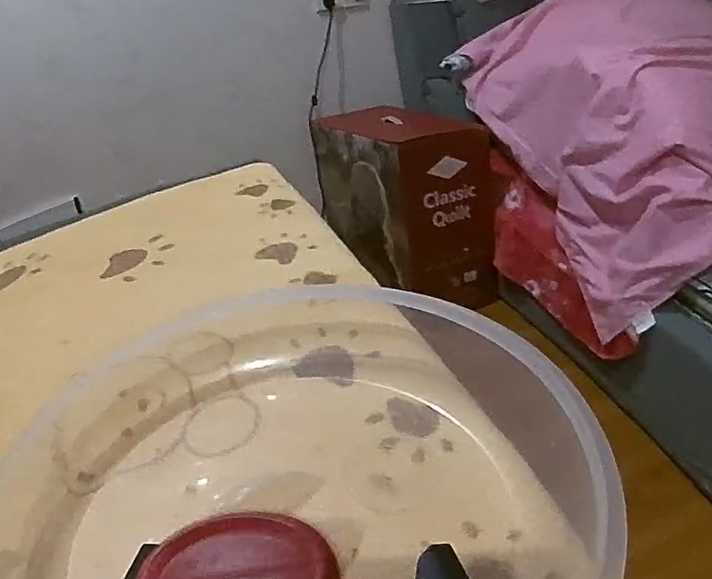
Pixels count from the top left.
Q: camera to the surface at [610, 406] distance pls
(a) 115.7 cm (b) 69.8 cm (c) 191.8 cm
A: (a)
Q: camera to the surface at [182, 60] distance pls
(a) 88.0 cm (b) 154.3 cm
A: (b)
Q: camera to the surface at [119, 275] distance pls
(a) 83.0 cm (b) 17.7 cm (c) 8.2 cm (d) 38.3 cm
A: (d)
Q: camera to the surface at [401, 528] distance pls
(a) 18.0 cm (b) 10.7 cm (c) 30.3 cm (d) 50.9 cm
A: (a)
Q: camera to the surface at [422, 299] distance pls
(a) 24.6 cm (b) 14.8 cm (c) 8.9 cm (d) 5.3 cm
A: (a)
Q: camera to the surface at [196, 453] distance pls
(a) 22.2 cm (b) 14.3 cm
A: (a)
